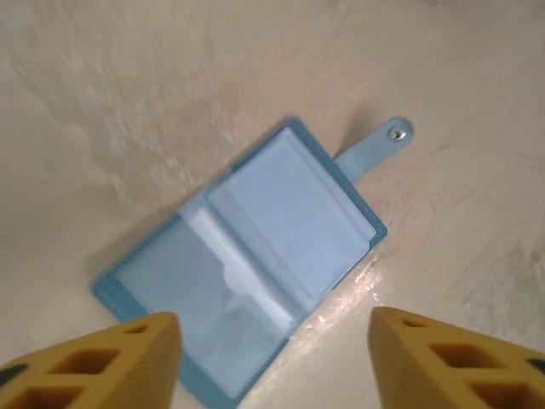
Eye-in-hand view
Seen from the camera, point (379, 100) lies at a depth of 9.9 inches.
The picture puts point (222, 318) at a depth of 7.7 inches.
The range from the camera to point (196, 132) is 8.0 inches.
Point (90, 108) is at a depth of 7.3 inches.
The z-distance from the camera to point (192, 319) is 7.5 inches.
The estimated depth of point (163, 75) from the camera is 7.8 inches.
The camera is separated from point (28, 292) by 6.5 inches.
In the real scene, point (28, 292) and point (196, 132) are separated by 4.8 inches, point to point.
